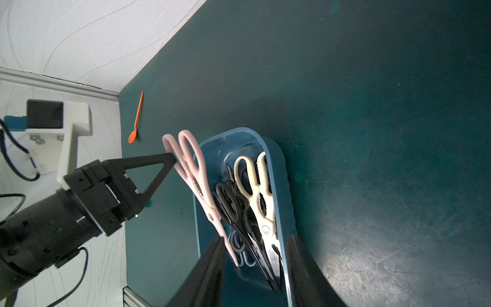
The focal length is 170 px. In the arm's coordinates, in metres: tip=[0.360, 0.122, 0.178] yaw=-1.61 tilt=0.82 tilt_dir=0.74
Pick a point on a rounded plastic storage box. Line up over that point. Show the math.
Rounded plastic storage box: at (279, 176)
Spot straight below the gripper: (248, 249)
Gap right in the image ≈ -0.045 m, after correcting for the viewing angle (in raw pixels, the point is right of the landing spot)
Gap up in the image ≈ 0.031 m
Image right, in the arm's axes = (cos(yaw), sin(yaw)) = (cos(-1.61), sin(-1.61)) = (-0.039, -0.999)
Image up, in the arm's axes = (-sin(yaw), cos(yaw)) = (0.999, -0.039)
Move = gap right * image right + gap up * image up = -0.045 * (-0.039, -0.999) + 0.031 * (0.999, -0.039) = (0.033, 0.044) m
New position = tip + move = (0.360, 0.122) + (0.033, 0.044) = (0.393, 0.166) m
Distance to move = sqrt(0.033^2 + 0.044^2) = 0.055 m
Lined up to begin with (within 0.02 m)? 0.055 >= 0.02, so no
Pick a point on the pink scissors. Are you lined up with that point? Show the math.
Pink scissors: at (198, 175)
Spot straight below the gripper: (248, 249)
Gap right in the image ≈ -0.132 m
Gap up in the image ≈ 0.032 m
Image right, in the arm's axes = (cos(yaw), sin(yaw)) = (cos(-1.61), sin(-1.61)) = (-0.039, -0.999)
Image up, in the arm's axes = (-sin(yaw), cos(yaw)) = (0.999, -0.039)
Move = gap right * image right + gap up * image up = -0.132 * (-0.039, -0.999) + 0.032 * (0.999, -0.039) = (0.037, 0.131) m
New position = tip + move = (0.360, 0.122) + (0.037, 0.131) = (0.397, 0.253) m
Distance to move = sqrt(0.037^2 + 0.131^2) = 0.136 m
Lined up (within 0.02 m)? 0.136 >= 0.02, so no
